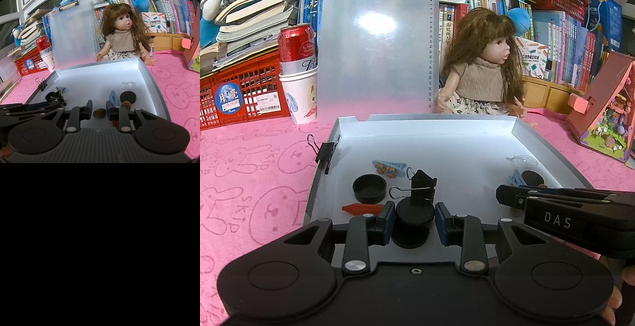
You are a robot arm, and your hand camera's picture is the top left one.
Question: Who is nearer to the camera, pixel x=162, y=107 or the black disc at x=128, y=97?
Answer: pixel x=162, y=107

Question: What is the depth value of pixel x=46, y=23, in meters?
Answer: 0.345 m

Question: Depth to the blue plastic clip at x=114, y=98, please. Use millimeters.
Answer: 176 mm

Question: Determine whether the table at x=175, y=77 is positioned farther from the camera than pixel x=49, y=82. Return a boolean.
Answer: false

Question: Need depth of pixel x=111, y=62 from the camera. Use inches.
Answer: 10.9 in

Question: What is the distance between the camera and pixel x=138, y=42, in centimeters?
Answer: 27.7 cm

